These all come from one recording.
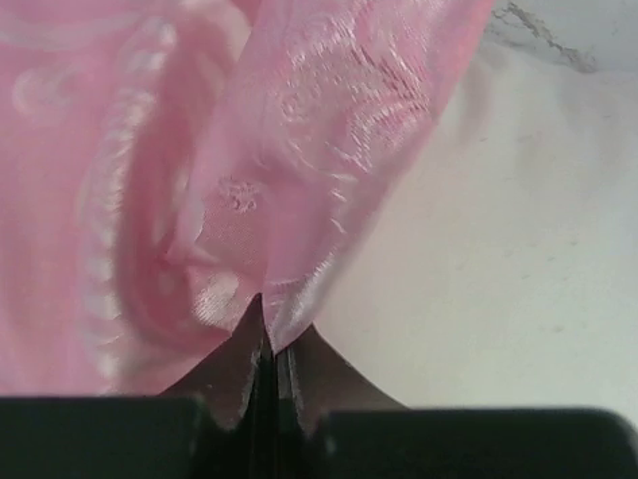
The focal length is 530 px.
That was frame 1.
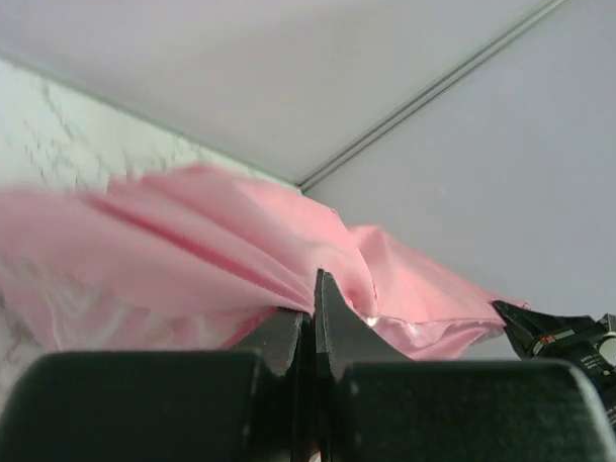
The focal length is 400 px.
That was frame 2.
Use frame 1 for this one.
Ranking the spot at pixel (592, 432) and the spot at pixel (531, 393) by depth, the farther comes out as the spot at pixel (531, 393).
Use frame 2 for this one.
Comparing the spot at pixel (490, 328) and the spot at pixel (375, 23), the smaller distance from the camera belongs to the spot at pixel (490, 328).
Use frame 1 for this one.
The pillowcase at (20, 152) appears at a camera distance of 0.208 m.
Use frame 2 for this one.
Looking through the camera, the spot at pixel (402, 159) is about 0.967 m away.
